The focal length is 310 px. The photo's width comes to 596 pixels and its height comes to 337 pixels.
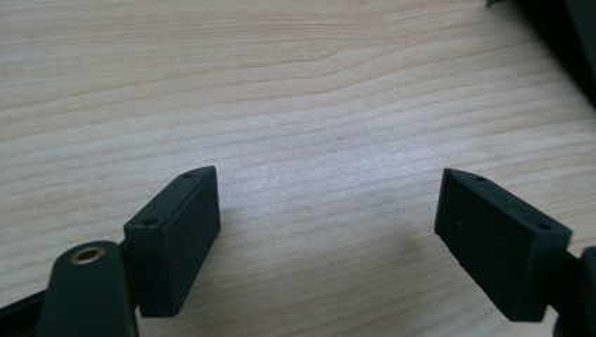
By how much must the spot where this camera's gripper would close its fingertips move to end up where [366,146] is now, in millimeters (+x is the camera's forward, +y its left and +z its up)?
(11, -18, 16)

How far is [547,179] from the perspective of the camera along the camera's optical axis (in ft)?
0.405

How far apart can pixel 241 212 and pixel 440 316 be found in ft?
0.249

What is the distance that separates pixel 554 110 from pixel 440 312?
10.9cm

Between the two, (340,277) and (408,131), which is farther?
(408,131)

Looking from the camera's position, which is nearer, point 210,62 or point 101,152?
point 101,152

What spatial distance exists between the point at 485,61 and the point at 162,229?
16.1 cm

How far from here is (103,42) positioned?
137 millimetres

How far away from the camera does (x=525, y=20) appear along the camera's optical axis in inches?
6.42

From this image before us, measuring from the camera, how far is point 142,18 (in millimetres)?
145

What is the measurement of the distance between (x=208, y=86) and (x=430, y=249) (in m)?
0.110

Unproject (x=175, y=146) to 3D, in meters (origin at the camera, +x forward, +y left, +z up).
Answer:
(0.119, 0.048, 0.009)

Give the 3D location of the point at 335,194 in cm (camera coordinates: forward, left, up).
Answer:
(11.5, -1.4, -1.0)

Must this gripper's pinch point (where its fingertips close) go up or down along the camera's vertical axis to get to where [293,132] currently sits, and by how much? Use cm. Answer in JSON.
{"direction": "up", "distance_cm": 2.2}

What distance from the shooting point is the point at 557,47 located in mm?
156

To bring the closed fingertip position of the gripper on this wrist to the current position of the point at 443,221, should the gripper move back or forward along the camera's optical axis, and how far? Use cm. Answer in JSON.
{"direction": "back", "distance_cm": 2.3}

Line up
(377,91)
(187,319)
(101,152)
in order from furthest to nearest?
1. (377,91)
2. (101,152)
3. (187,319)

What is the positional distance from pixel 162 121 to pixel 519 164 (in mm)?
147

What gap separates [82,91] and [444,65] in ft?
0.532

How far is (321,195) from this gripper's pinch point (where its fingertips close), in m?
0.003

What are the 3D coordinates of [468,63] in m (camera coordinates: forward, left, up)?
(0.147, -0.083, 0.051)

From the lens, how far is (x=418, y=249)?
0.109m

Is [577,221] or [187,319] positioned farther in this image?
[577,221]

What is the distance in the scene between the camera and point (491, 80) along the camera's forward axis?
143mm

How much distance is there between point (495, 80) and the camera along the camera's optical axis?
0.144 meters

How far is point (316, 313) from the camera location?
0.098 m

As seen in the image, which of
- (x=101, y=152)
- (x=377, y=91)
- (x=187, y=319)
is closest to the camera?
(x=187, y=319)
